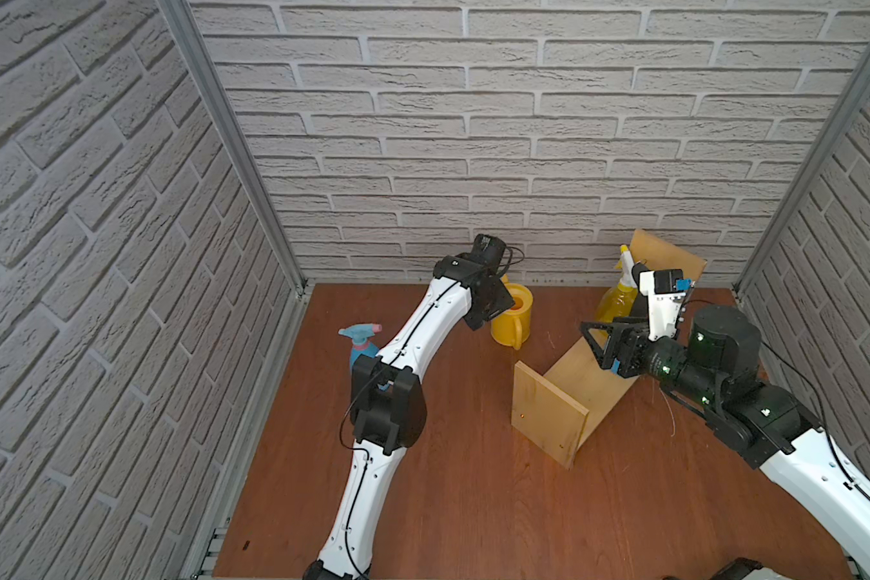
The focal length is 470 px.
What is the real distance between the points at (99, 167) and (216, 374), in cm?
42.2
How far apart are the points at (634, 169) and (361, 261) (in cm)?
70.6
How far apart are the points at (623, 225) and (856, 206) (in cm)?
45.0
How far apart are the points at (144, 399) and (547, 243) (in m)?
0.88
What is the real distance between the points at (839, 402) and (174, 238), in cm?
125.9
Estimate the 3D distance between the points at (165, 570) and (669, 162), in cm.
122.4
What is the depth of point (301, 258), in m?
1.21
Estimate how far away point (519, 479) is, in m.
0.91
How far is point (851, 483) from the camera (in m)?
0.45
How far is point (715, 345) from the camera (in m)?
0.51
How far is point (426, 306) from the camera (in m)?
0.69
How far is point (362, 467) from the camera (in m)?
0.65
